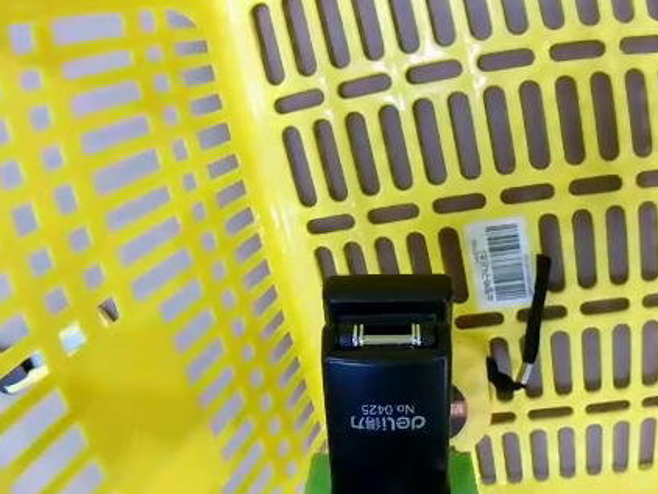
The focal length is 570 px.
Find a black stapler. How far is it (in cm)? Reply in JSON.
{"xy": [385, 455], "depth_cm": 11.7}
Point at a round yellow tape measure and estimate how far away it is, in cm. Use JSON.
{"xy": [473, 412], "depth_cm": 27.3}
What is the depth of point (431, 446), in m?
0.117
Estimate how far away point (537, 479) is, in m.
0.293
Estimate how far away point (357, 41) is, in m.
0.213
